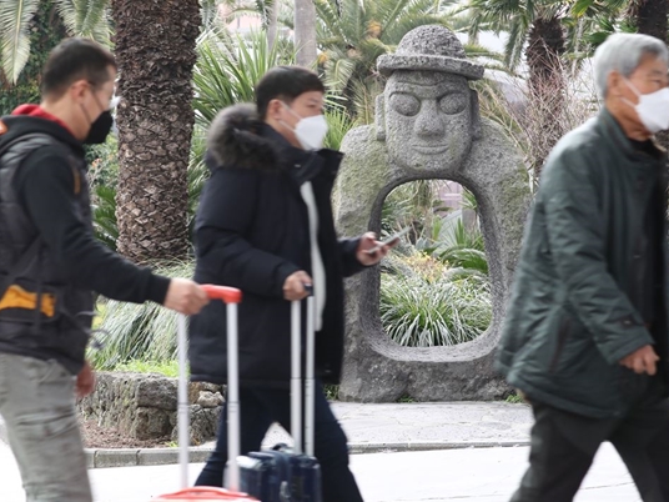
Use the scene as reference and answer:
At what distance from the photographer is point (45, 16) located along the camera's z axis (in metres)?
24.5

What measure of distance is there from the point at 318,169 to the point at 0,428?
23.2 ft

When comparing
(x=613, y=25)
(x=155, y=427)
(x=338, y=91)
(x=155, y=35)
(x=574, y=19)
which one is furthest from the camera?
(x=338, y=91)

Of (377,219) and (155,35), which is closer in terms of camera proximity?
(377,219)

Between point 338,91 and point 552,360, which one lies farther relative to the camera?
point 338,91

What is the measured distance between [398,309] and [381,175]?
1854 millimetres

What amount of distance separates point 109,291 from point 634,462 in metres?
1.70

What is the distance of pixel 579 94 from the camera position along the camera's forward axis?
2179cm

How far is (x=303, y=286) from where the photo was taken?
15.2 ft

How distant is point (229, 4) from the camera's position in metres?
29.6

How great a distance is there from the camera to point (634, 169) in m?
4.19

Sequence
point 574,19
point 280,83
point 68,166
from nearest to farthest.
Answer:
point 68,166 < point 280,83 < point 574,19

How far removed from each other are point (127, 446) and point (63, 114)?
19.3ft

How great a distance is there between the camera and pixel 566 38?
87.4 feet

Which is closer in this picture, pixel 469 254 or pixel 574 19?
pixel 469 254

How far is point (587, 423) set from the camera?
406cm

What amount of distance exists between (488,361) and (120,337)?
3.26 meters

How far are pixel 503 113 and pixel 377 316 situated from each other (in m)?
11.7

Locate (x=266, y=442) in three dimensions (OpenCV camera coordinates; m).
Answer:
(-0.46, 1.30, 9.40)

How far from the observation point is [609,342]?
3.93 meters

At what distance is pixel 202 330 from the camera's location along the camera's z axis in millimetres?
4750

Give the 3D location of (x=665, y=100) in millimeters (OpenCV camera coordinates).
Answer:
(1012, -459, 4236)

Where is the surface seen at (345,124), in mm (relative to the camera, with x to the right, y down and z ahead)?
(130, -1555, 16986)
